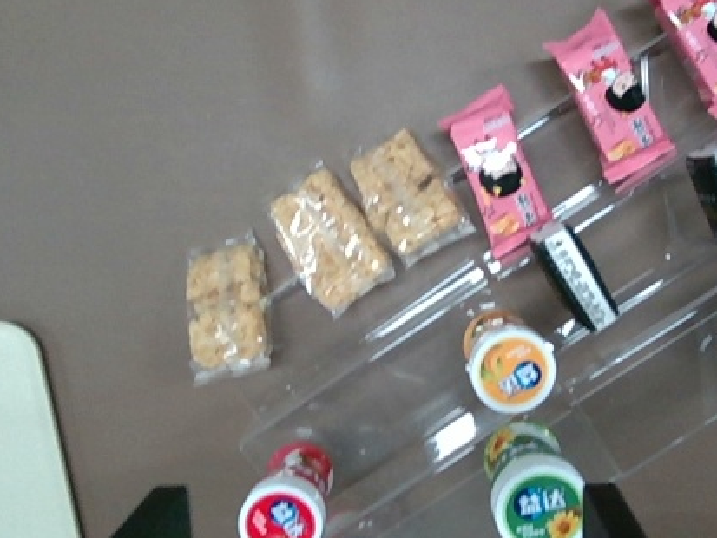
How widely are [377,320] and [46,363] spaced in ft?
0.979

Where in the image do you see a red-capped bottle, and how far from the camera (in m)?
(282, 516), 0.443 m

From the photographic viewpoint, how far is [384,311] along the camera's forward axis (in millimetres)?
595

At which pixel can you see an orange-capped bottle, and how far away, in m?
[509,363], 0.419 m

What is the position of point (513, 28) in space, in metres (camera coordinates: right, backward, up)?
(0.133, -0.560, 0.207)

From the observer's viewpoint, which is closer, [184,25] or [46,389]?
[184,25]

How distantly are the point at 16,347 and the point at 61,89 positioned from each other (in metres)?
0.231

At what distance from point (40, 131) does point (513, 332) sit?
0.447 metres

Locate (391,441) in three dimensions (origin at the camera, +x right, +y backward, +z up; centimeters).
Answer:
(3.1, -60.6, -15.6)

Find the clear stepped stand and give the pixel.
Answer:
(653, 367)

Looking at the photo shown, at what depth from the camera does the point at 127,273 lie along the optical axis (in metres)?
0.614

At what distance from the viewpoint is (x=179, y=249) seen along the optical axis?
0.607 meters

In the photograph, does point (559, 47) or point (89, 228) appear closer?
point (559, 47)

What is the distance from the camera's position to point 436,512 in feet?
1.997

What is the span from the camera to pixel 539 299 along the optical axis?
0.580m

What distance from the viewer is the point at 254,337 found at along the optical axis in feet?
1.814

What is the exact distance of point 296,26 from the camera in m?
0.578

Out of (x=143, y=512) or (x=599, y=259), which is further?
(x=599, y=259)

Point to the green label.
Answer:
(540, 497)

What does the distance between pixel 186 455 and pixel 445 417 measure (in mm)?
236

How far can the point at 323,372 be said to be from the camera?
60.6 cm
